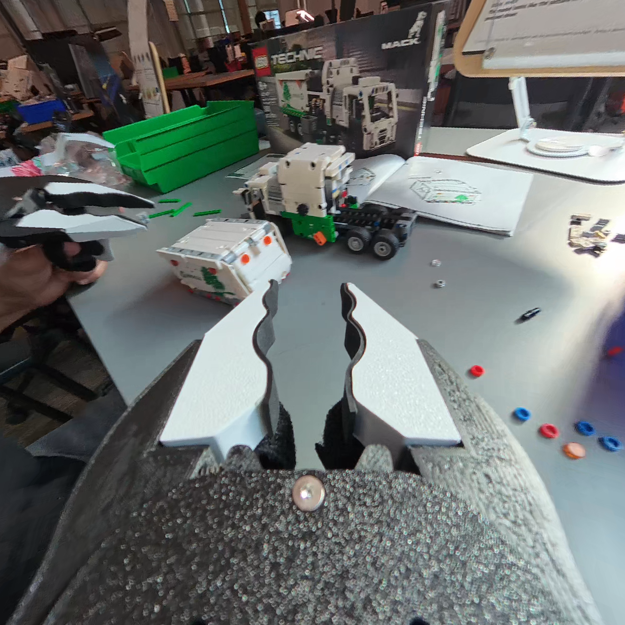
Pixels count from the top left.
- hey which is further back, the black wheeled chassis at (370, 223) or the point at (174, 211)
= point at (174, 211)
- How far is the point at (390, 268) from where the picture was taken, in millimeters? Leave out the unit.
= 285
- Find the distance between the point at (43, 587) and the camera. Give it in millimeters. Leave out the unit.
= 42
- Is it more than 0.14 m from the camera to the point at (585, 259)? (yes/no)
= yes
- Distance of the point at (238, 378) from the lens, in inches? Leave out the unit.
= 3.1
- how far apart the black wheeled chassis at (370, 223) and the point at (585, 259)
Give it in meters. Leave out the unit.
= 0.208
